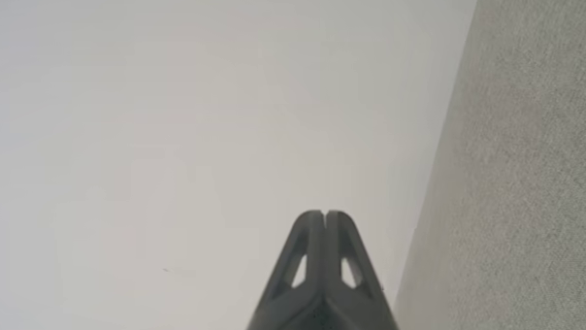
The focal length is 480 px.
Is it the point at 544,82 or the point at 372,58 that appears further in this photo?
the point at 372,58

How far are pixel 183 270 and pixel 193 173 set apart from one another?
0.169m

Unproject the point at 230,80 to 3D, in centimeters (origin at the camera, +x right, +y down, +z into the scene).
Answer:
(-7.6, -10.5, 59.9)

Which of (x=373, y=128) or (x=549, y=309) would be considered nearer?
(x=549, y=309)

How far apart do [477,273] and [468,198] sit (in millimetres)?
49

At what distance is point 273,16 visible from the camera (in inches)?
22.12

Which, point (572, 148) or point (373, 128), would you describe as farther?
point (373, 128)

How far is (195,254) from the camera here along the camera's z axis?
72.3cm

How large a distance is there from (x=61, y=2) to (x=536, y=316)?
0.565 m

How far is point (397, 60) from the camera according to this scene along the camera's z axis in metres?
0.586

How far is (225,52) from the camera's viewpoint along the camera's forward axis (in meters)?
0.583

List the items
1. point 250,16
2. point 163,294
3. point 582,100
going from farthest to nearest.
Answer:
point 163,294
point 250,16
point 582,100

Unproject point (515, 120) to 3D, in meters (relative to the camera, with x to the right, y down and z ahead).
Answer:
(0.116, -0.023, 0.244)

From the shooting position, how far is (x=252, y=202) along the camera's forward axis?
0.683 m

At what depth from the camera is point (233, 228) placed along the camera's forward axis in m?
0.703

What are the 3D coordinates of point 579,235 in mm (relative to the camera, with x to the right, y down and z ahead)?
(117, 28, 187)

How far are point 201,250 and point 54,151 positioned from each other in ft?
0.785

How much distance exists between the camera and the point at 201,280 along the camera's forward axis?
0.745 metres

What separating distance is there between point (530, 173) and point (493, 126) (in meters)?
0.055

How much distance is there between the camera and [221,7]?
557 mm

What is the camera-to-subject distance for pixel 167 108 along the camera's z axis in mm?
617

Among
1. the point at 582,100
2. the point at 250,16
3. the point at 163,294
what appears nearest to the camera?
the point at 582,100
